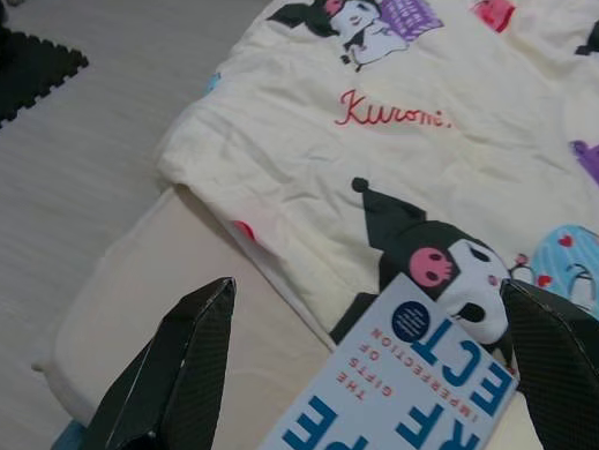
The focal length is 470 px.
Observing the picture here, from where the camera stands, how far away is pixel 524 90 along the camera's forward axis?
56.2 cm

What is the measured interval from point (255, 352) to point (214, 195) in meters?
0.163

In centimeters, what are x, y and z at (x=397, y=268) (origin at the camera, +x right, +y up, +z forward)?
(8.9, -4.0, 42.8)

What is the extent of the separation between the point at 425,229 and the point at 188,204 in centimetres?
25.4

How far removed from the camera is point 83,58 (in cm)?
137.2

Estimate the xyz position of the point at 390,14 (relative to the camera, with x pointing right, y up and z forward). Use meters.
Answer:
(0.124, 0.284, 0.648)

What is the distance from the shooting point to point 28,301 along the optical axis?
90.2cm

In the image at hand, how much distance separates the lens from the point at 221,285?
0.108m

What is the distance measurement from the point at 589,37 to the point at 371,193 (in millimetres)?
381

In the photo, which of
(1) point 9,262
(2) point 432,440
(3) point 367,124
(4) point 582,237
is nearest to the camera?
(2) point 432,440

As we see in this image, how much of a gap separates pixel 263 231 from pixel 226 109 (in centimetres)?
17.7

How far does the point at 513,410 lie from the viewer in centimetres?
36.5

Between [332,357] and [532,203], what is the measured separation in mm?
255

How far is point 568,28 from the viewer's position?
1.983 ft

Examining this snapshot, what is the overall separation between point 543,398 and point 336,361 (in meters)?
0.280

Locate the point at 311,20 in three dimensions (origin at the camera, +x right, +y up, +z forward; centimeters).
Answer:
(1.7, 27.9, 66.1)

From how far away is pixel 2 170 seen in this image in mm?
1112

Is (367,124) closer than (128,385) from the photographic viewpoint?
No

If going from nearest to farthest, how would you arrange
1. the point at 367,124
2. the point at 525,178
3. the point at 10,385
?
1. the point at 525,178
2. the point at 367,124
3. the point at 10,385

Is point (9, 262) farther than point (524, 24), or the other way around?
point (9, 262)

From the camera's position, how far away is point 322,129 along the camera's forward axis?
1.724 feet

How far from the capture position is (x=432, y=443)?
0.348 m

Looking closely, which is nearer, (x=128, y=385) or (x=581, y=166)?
(x=128, y=385)
